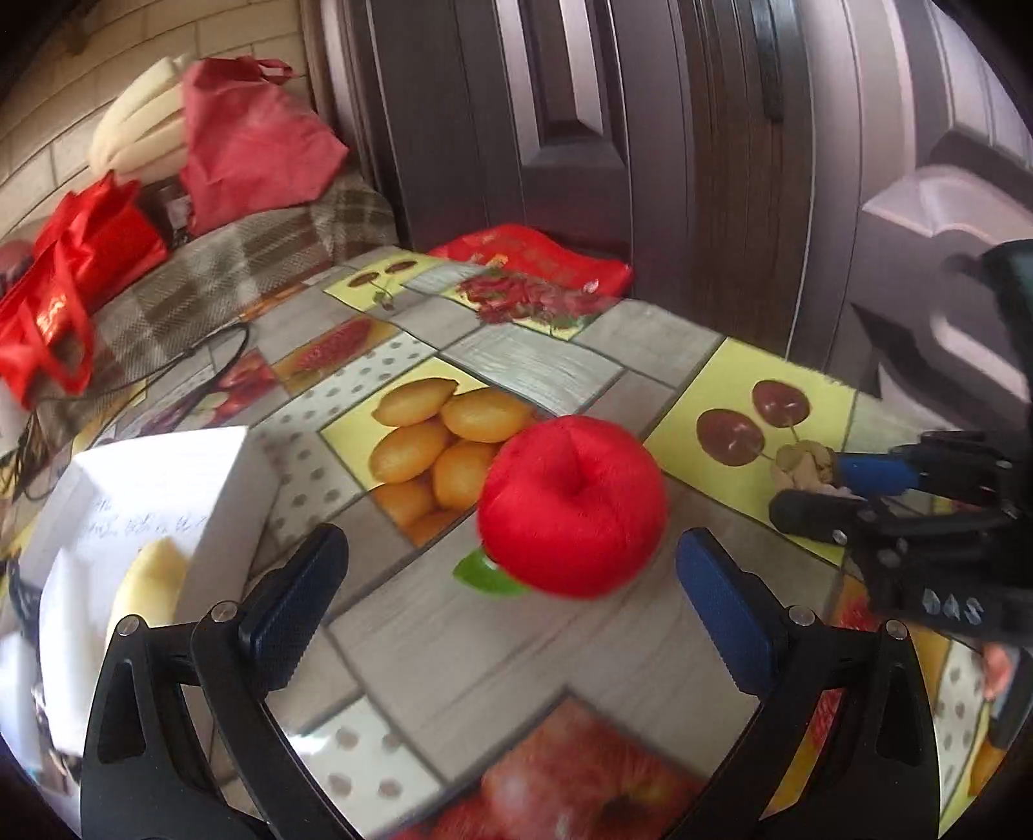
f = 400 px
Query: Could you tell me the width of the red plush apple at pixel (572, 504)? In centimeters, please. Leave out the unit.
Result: 6
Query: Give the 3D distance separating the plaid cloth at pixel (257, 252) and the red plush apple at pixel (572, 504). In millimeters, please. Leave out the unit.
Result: 598
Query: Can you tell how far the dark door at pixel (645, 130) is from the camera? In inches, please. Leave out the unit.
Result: 15
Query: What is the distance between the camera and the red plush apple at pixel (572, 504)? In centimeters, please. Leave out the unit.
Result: 12
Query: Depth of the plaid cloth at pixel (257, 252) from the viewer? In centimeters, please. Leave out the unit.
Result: 47
